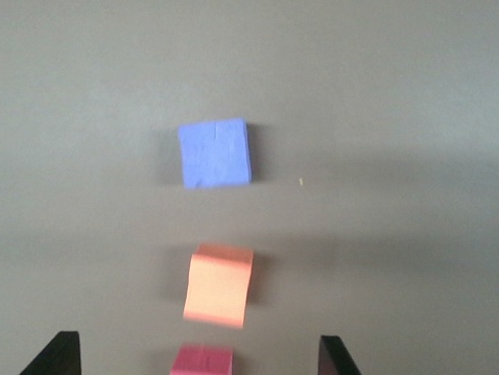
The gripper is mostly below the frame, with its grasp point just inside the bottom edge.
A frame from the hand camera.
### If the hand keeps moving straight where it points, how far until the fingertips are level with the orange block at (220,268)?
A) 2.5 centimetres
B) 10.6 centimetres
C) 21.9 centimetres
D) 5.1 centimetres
C)

